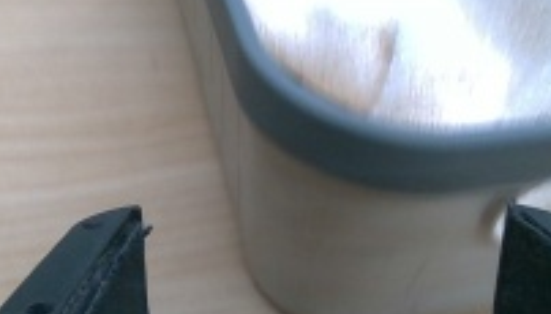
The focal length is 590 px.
Input: What's the distance to the surface at (377, 225) from the camera position in millimetres? Format: JSON
Output: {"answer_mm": 135}
Input: Work out how far the surface at (481, 244) is from the camera's viewpoint. In millimetres, please. Format: JSON
Output: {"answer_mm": 149}
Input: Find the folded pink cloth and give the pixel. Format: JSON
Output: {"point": null}
